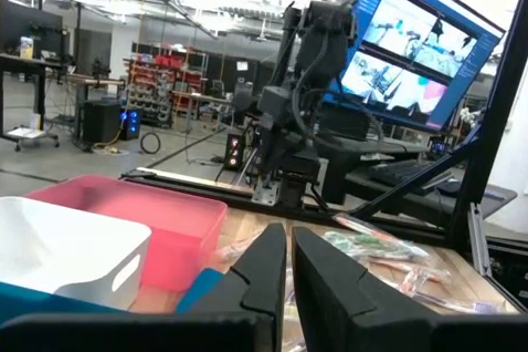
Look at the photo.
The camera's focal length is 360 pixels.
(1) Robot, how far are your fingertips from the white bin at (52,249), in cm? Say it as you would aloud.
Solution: Thirty-six centimetres.
